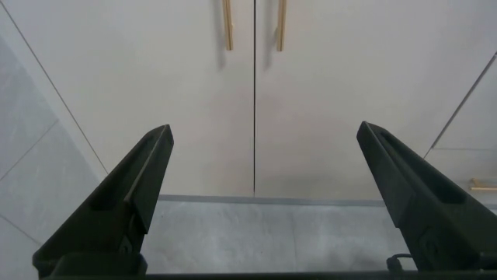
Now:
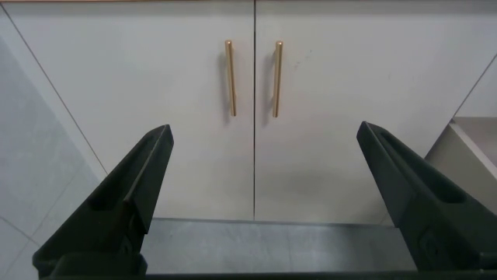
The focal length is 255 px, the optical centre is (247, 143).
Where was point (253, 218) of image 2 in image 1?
[253, 195]
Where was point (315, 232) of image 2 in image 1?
[321, 213]
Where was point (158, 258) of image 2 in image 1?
[148, 240]
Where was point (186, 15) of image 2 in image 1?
out of view
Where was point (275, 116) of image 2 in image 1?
[279, 53]
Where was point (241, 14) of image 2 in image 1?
out of view
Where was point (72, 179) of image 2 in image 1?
[45, 141]
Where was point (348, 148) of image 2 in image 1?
[364, 99]
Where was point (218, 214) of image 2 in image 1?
[214, 190]
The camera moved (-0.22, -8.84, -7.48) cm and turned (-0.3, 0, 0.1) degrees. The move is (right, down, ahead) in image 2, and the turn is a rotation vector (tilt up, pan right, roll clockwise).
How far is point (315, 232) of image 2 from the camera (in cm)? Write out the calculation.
Same point in image 1: (321, 213)
Lens distortion: small
Without the rotation = (321, 213) rotated by (0.3, 0, -0.1) degrees = (321, 211)
Disparity in y = 211 − 232 = -21 px
Pixels from centre = 211 − 143 = 68 px
Depth = (focal length × move down − pixels from centre × move ahead) / disparity = (255 × (-8.84) − 68 × (-7.48)) / (-21) = (-2254.2 − (-508.64)) / (-21) = -1745.56 / (-21) = 83.1 cm
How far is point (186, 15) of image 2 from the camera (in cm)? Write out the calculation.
Same point in image 1: out of view, so can't triangulate
Depth ≈ 34.3 cm
